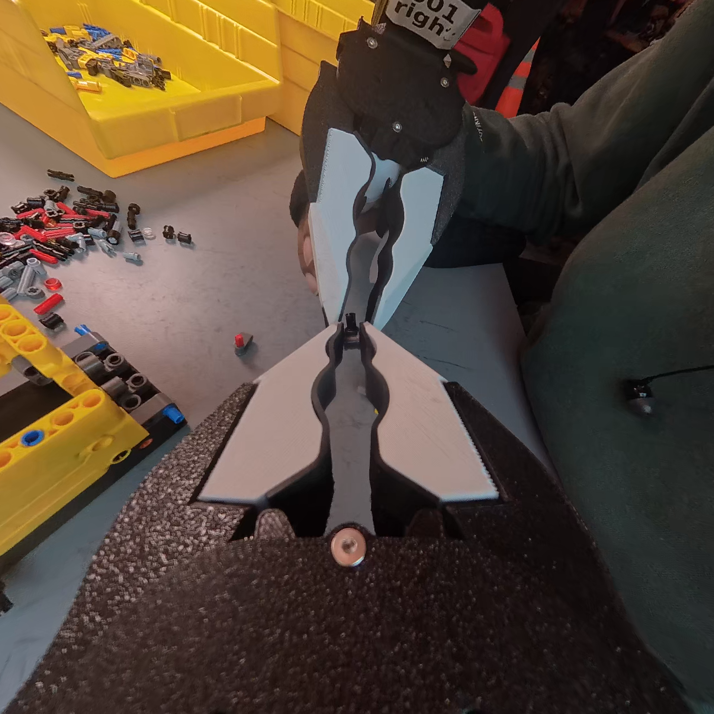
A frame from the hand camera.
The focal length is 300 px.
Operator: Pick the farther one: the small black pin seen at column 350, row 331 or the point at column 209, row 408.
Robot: point at column 209, row 408
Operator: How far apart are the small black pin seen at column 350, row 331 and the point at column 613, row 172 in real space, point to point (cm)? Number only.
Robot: 29.3
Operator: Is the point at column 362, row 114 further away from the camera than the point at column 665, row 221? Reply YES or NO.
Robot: NO.
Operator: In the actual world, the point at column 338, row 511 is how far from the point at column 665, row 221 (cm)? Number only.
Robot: 26.3
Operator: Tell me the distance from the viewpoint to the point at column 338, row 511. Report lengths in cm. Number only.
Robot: 16.4
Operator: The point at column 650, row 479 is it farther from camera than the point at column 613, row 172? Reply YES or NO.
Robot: NO.
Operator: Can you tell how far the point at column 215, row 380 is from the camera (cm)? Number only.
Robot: 18.5
